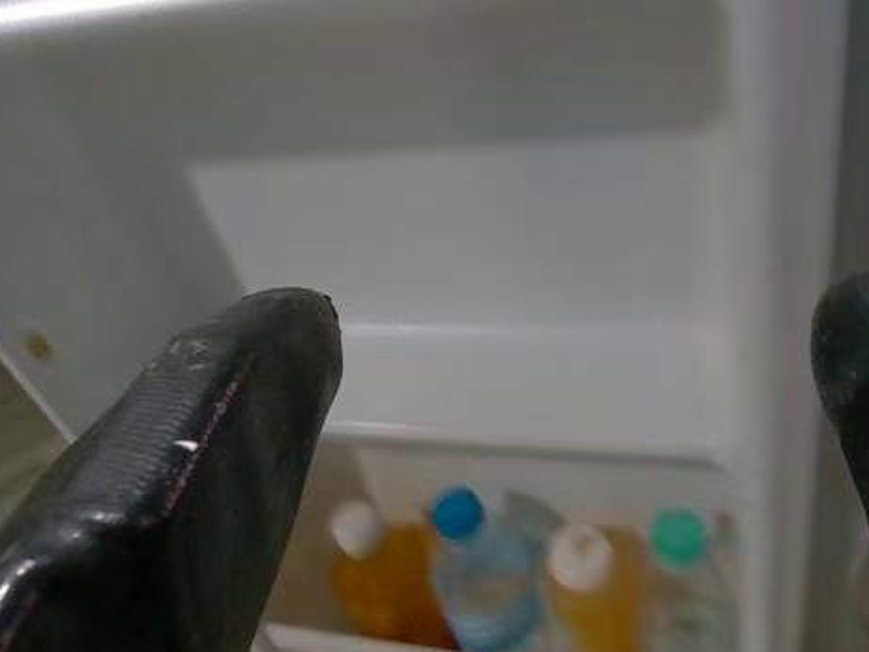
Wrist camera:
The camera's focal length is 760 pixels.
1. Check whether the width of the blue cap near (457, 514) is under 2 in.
Yes
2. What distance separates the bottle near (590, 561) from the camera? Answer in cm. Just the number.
48.5
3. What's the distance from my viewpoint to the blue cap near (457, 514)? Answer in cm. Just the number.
47.9
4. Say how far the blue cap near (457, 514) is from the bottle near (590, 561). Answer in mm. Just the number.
91
